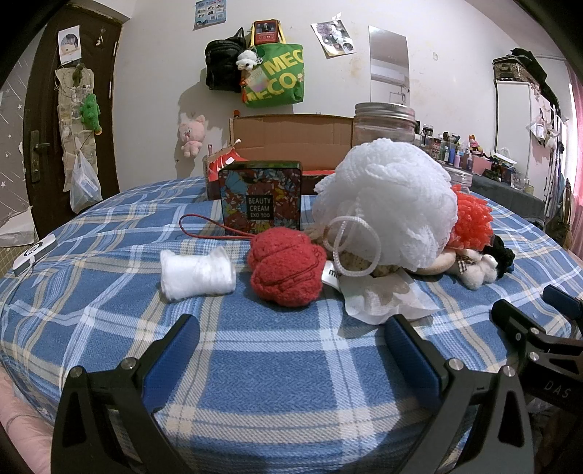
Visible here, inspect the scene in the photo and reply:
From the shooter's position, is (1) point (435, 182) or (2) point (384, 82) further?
(2) point (384, 82)

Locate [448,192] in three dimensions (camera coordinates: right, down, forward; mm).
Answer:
(85, -33, 96)

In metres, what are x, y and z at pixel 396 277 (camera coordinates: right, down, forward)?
(0.066, 0.015, 0.130)

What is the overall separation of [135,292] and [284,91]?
3.838 ft

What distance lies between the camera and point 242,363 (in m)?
0.090

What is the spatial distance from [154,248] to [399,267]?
193mm

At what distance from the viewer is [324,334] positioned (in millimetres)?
107

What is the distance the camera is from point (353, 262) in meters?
0.126

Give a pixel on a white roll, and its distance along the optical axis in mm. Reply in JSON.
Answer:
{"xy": [197, 272], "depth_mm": 124}

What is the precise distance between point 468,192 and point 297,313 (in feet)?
0.771

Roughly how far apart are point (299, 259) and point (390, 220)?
52mm

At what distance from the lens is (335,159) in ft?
1.661

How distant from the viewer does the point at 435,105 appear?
1095 millimetres

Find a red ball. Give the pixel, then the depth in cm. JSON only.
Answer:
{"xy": [286, 266], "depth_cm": 11.6}

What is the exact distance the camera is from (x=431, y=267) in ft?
0.456

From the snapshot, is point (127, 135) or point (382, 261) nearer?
point (382, 261)

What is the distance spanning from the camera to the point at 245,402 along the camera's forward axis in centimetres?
7.2

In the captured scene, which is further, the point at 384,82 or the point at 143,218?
the point at 384,82

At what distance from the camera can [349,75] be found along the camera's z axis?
102.3 centimetres

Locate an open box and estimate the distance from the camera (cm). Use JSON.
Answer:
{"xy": [292, 142], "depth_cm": 47.7}

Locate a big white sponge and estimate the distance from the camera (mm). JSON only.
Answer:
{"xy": [386, 204], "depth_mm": 101}
